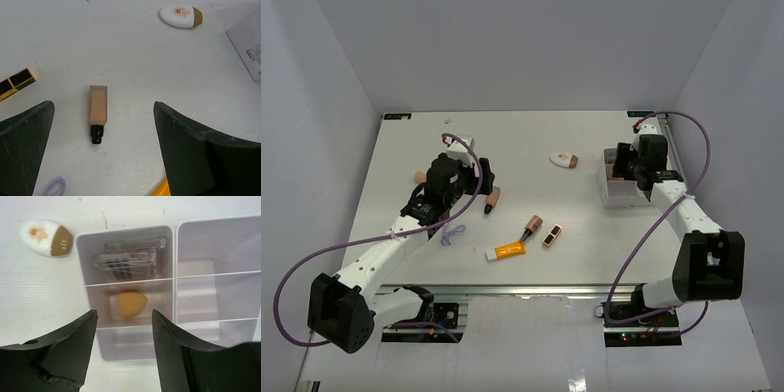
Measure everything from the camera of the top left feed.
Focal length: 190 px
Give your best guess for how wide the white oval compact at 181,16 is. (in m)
approx. 0.054 m
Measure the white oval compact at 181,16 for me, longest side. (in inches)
approx. 3.9 in
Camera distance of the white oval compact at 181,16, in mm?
approx. 418 mm
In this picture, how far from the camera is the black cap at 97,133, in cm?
approx. 31.2 cm
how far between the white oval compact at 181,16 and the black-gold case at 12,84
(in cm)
approx. 38.0 cm
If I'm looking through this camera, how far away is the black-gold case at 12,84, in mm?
approx. 316 mm
